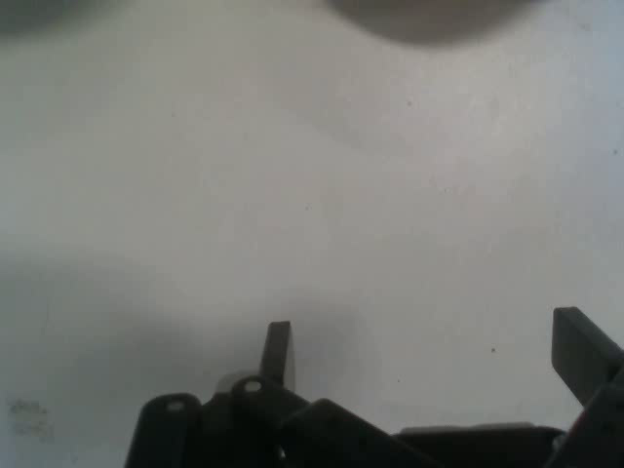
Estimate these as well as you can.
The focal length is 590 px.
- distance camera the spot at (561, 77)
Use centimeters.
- 29.4 centimeters
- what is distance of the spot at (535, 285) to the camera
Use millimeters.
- 304 millimeters
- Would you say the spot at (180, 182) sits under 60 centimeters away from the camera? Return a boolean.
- True
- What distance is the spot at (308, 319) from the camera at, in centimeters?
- 29.2 centimeters
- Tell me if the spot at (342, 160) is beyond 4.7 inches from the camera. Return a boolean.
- True
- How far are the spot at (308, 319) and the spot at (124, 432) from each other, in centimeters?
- 10.4 centimeters
